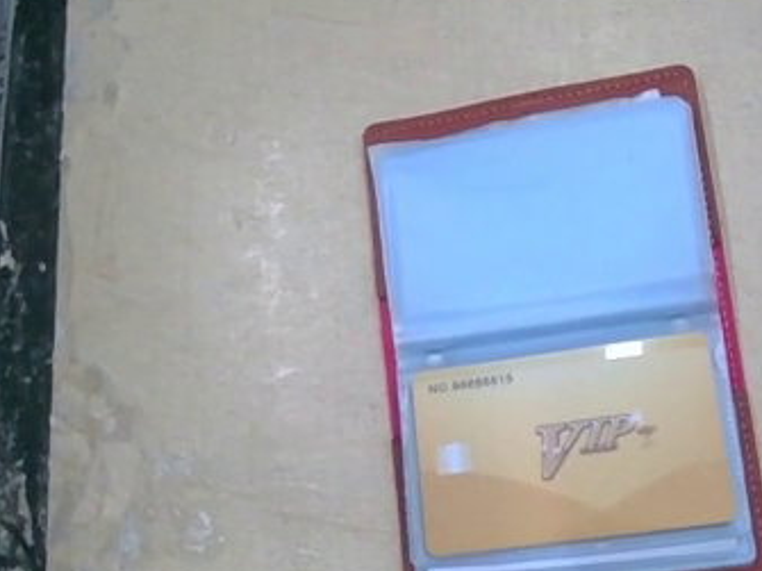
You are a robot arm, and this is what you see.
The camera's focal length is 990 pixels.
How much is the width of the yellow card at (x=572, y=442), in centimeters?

Roughly 5.3 centimeters

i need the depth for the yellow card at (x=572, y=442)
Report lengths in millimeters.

Roughly 278 millimeters

